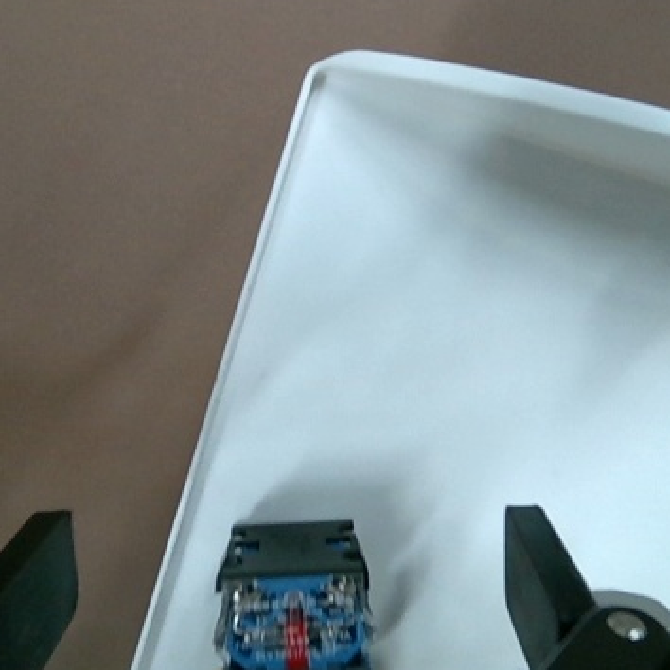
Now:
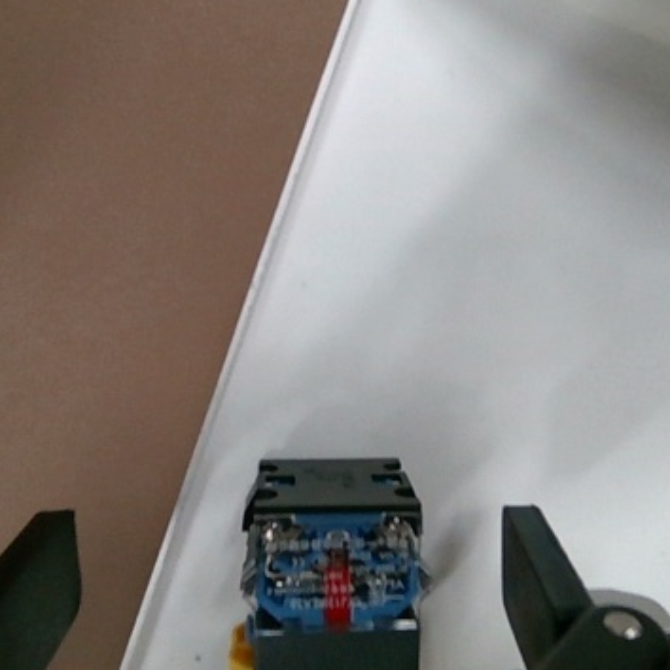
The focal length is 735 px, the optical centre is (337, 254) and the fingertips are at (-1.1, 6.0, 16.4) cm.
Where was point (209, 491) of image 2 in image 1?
[191, 547]
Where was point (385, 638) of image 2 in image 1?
out of view
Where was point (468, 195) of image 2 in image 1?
[402, 295]
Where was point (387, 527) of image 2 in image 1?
[335, 586]
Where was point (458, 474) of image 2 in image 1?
[403, 532]
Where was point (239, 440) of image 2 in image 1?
[214, 505]
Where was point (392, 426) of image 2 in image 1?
[345, 492]
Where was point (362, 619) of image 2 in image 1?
[317, 667]
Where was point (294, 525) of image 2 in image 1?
[256, 589]
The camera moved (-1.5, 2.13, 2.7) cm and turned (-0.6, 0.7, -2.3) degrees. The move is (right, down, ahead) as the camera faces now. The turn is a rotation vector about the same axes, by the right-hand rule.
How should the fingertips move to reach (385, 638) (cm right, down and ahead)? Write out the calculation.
Match in image 1: out of view, so can't triangulate
Depth by eye ≈ 14.5 cm
Right of the camera = (x − centre x) × depth / focal length = (385 − 337) × 14.5 / 735 = 0.9 cm
Down from the camera = (y − centre y) × depth / focal length = (638 − 254) × 14.5 / 735 = 7.6 cm
From the fingertips = (right, down, depth) − fingertips = (0.9, 7.6, 14.5) − (-1.1, 6.0, 16.4) = (2.0, 1.6, -1.9) cm
Would the fingertips close on that exact spot? maybe
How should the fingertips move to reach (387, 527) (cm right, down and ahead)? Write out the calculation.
Match in image 1: (335, 586)
Lens distortion: small
Without the rotation = (335, 586) rotated by (0.6, -0.7, 2.3) degrees = (313, 576)
Shift in x = 313 − 387 = -74 px
Pixels from centre = 313 − 337 = -24 px
Depth = (focal length × move right − pixels from centre × move ahead) / shift = (735 × (-1.5) − (-24) × 2.7) / (-74) = (-1102.5 − (-64.8)) / (-74) = -1037.7 / (-74) = 14.0 cm
Right of the camera = (x − centre x) × depth / focal length = (387 − 337) × 14.0 / 735 = 1.0 cm
Down from the camera = (y − centre y) × depth / focal length = (527 − 254) × 14.0 / 735 = 5.2 cm
From the fingertips = (right, down, depth) − fingertips = (1.0, 5.2, 14.0) − (-1.1, 6.0, 16.4) = (2.1, -0.8, -2.4) cm
Would the fingertips close on that exact spot? maybe
